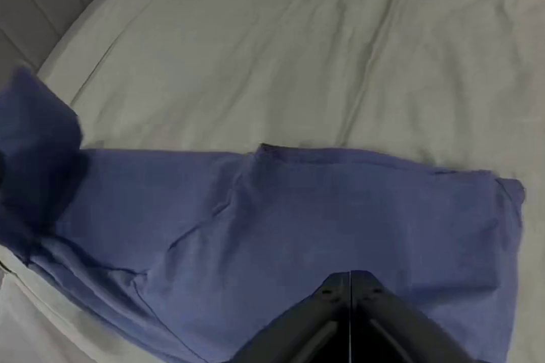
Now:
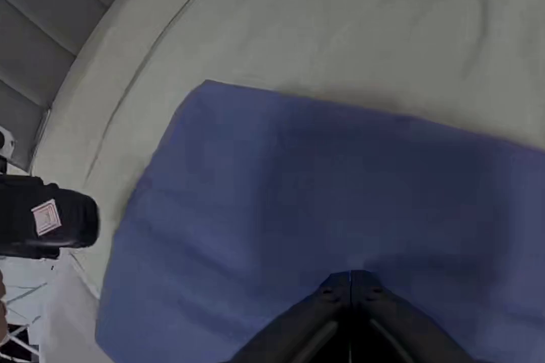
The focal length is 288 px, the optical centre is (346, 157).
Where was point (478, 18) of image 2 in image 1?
[247, 74]
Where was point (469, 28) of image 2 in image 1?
[239, 82]
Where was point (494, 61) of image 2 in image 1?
[247, 102]
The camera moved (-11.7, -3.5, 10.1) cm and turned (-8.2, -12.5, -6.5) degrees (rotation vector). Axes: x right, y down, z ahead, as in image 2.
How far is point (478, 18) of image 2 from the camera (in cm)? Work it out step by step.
Same point in image 1: (247, 74)
Lens distortion: too large to triangulate
Estimated depth ≈ 16.8 cm
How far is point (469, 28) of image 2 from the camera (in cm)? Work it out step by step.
Same point in image 1: (239, 82)
Lens distortion: too large to triangulate
Estimated depth ≈ 16.7 cm
